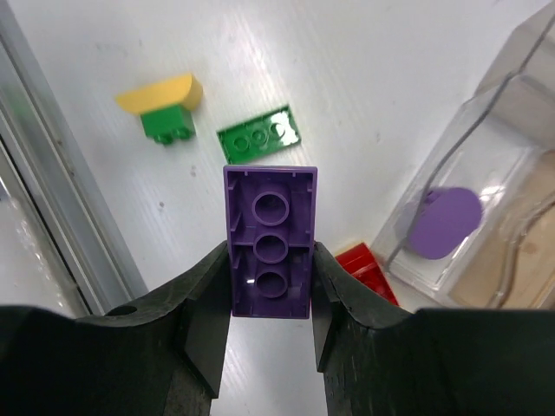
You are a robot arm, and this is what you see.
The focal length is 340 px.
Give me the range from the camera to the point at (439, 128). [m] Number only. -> 0.287
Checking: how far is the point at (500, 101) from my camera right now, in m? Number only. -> 0.256
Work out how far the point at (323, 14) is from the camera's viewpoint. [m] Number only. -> 0.282
